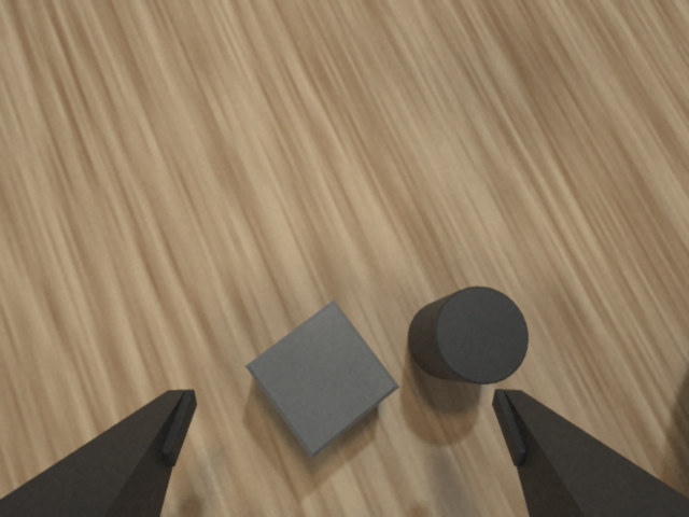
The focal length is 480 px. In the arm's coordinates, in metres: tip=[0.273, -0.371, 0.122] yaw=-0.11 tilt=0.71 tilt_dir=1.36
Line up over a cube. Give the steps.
Cube: pixel (322, 378)
Where the gripper would land, going straight down: (335, 388)
Offset right in the image ≈ -0.003 m
Offset up in the image ≈ 0.003 m
Image right, in the arm's axes = (cos(yaw), sin(yaw)) = (cos(-0.11), sin(-0.11)) = (0.994, -0.110)
Image up, in the arm's axes = (-sin(yaw), cos(yaw)) = (0.110, 0.994)
Move = offset right × image right + offset up × image up = -0.003 × (0.994, -0.110) + 0.003 × (0.110, 0.994) = (-0.003, 0.003) m
New position = tip + move = (0.273, -0.371) + (-0.003, 0.003) = (0.270, -0.368) m
Distance to move = √((-0.003)² + 0.003²) = 0.004 m
Lined up already (within 0.02 m)? 0.004 < 0.02, so yes
